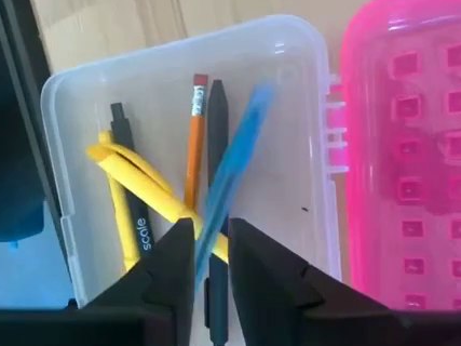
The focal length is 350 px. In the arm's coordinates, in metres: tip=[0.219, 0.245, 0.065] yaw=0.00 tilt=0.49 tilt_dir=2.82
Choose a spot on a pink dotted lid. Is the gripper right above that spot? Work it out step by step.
Pink dotted lid: pixel (439, 143)
Spot straight below the gripper: (263, 189)
Offset right in the picture ≈ 0.066 m
Offset up in the picture ≈ 0.025 m
Picture right, in the arm's axes = (cos(yaw), sin(yaw)) = (cos(0.00), sin(0.00)) = (1.000, 0.000)
Picture up, in the arm's axes = (-sin(yaw), cos(yaw)) = (0.000, 1.000)
Move = offset right × picture right + offset up × picture up = 0.066 × (1.000, 0.000) + 0.025 × (0.000, 1.000) = (0.066, 0.025) m
New position = tip + move = (0.219, 0.245) + (0.066, 0.025) = (0.285, 0.270) m
Length of the move = √(0.066² + 0.025²) = 0.071 m
Lined up (within 0.02 m)? 0.071 ≥ 0.02, so no
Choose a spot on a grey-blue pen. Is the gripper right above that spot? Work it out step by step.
Grey-blue pen: pixel (226, 181)
Spot straight below the gripper: (263, 189)
Offset right in the picture ≈ -0.014 m
Offset up in the picture ≈ 0.005 m
Picture right, in the arm's axes = (cos(yaw), sin(yaw)) = (cos(0.00), sin(0.00)) = (1.000, 0.000)
Picture up, in the arm's axes = (-sin(yaw), cos(yaw)) = (0.000, 1.000)
Move = offset right × picture right + offset up × picture up = -0.014 × (1.000, 0.000) + 0.005 × (0.000, 1.000) = (-0.014, 0.005) m
New position = tip + move = (0.219, 0.245) + (-0.014, 0.005) = (0.205, 0.250) m
Length of the move = √((-0.014)² + 0.005²) = 0.015 m
Lined up (within 0.02 m)? 0.015 < 0.02, so yes
